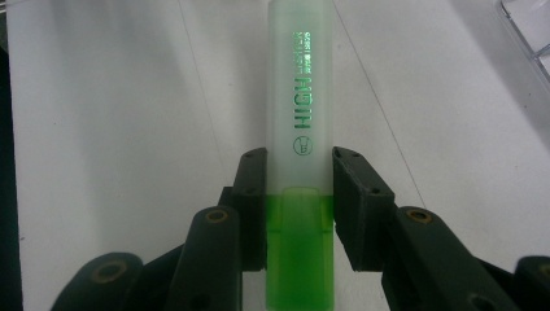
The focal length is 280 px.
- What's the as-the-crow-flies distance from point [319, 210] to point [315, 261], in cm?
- About 1.4 centimeters apart.
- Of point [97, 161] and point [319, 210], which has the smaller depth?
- Going with point [319, 210].
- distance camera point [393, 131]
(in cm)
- Around 15.2 centimeters.
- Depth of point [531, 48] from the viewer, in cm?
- 16.0 centimeters, roughly.
